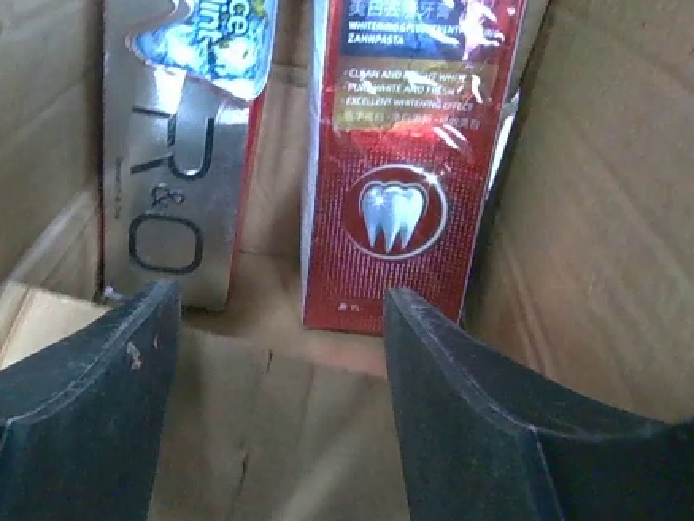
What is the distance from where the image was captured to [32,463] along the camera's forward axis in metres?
0.067

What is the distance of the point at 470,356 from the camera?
10.1 cm

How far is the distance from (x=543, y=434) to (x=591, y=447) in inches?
0.45

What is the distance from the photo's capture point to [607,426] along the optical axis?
72 millimetres

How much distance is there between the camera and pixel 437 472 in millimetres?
101

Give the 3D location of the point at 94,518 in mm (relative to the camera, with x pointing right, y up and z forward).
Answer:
(-37, -38, 89)

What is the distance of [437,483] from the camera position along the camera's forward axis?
0.101 m

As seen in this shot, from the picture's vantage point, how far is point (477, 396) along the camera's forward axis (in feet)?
0.279

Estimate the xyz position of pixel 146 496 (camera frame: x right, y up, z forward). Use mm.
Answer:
(-40, -47, 122)

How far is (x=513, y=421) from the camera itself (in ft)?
0.239

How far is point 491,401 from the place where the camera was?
0.271ft

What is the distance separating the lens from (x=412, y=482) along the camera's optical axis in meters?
0.121

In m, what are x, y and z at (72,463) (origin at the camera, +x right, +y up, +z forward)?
(-0.036, -0.026, 0.079)

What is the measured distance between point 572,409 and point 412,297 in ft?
0.196
